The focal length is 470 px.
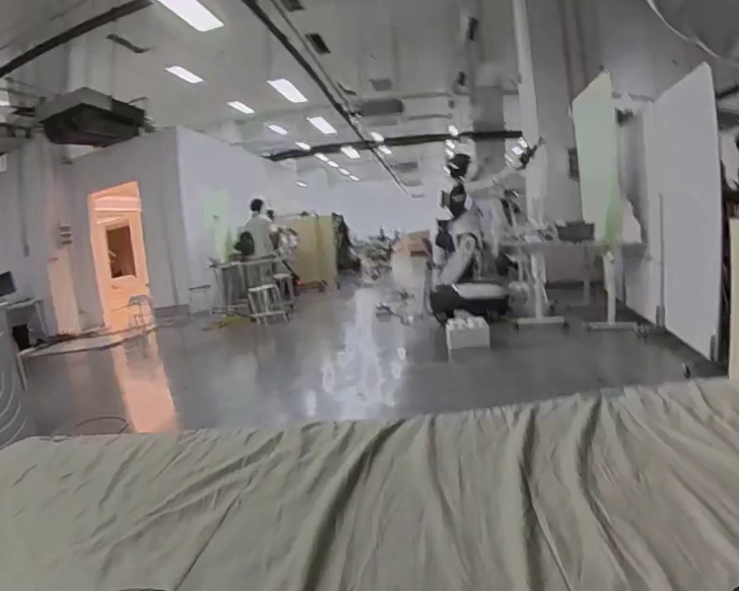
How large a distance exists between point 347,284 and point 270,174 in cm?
231.9

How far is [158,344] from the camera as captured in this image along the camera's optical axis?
5350mm

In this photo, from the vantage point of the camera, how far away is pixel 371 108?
747.1cm

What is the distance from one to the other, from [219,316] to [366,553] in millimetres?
6325

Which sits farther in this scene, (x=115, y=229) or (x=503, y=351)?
(x=115, y=229)

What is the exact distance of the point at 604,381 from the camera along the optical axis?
2.39 meters

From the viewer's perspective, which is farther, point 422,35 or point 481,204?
point 422,35

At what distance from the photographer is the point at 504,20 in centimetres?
618.9

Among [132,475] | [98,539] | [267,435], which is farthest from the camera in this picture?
[267,435]

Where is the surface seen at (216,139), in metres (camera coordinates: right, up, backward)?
(-2.637, 2.678, -7.597)

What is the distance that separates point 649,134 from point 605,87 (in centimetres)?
57.7

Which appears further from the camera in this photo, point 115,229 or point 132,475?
point 115,229

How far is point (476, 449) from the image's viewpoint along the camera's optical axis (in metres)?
0.76

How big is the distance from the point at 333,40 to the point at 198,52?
7.044 ft

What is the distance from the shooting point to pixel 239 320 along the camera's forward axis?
19.753 ft

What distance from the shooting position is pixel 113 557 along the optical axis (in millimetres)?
550

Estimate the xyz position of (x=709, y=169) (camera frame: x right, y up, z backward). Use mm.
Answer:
(1864, 798, -2133)

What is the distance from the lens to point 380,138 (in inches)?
291.85

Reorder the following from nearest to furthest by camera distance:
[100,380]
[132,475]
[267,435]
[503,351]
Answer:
[132,475] → [267,435] → [503,351] → [100,380]

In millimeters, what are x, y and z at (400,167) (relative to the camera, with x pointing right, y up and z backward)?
(441, 2008, -7197)

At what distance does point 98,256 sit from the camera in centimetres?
702.3

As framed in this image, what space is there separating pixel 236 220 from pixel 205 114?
1949 mm

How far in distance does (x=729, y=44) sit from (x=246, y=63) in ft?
24.71
